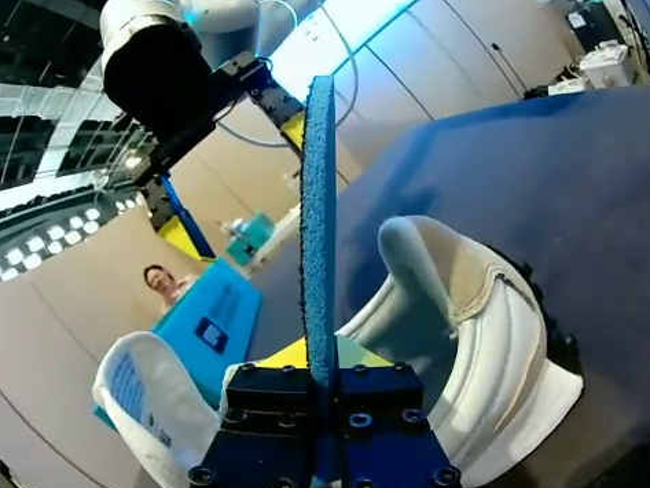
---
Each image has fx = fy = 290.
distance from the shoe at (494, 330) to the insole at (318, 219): 6.1 centimeters
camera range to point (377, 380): 7.9 centimeters
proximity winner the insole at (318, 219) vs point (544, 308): the insole at (318, 219)
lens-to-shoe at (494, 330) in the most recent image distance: 7.3 centimeters
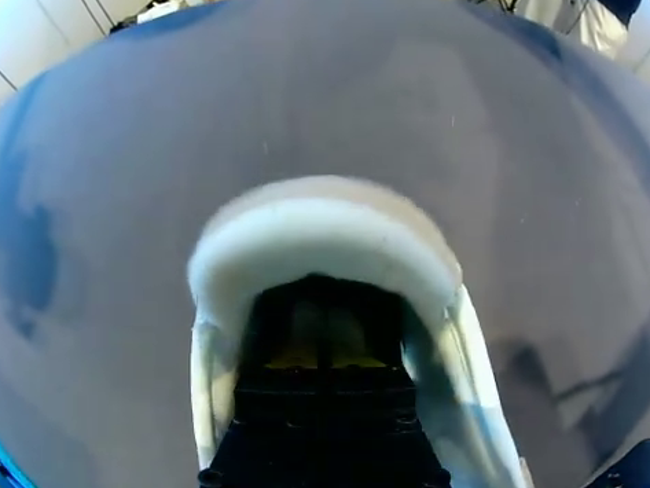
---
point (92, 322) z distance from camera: 15.7 centimeters
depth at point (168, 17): 25.6 centimeters
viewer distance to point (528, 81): 19.3 centimeters
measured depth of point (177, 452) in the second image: 13.2 centimeters
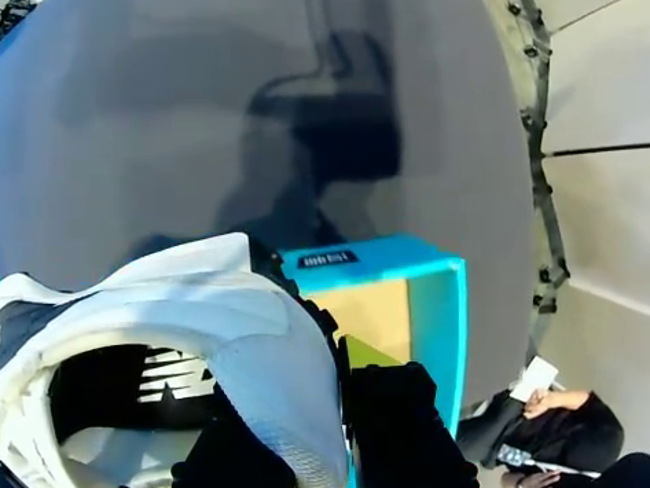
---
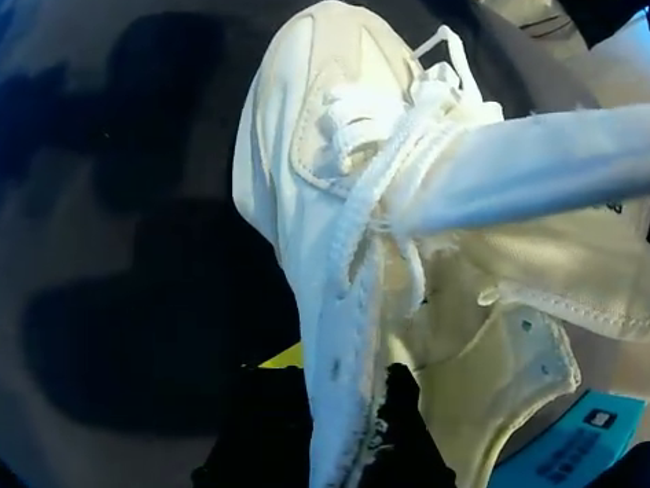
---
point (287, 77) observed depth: 9.5 centimeters
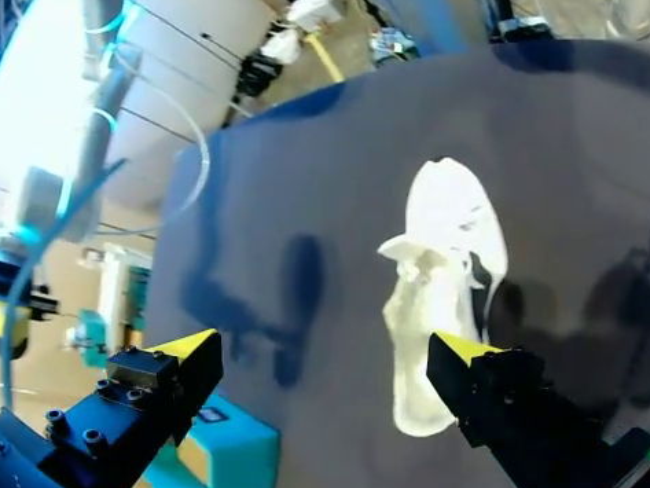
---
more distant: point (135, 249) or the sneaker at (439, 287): point (135, 249)
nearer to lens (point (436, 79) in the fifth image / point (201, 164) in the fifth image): point (436, 79) in the fifth image
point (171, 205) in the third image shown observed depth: 33.3 centimeters
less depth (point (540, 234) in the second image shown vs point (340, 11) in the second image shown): point (540, 234) in the second image shown
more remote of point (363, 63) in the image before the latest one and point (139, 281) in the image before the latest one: point (139, 281) in the image before the latest one
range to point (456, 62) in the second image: 20.0 centimeters
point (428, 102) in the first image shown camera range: 186.7 centimeters
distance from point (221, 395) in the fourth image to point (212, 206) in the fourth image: 11.7 centimeters
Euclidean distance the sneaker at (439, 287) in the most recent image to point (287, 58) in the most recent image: 234.5 centimeters
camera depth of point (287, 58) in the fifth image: 197.5 centimeters
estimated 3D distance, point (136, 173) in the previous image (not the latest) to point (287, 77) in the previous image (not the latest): 11.7 centimeters
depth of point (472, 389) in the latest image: 7.0 centimeters
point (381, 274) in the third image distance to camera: 22.1 centimeters
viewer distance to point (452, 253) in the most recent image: 21.3 centimeters
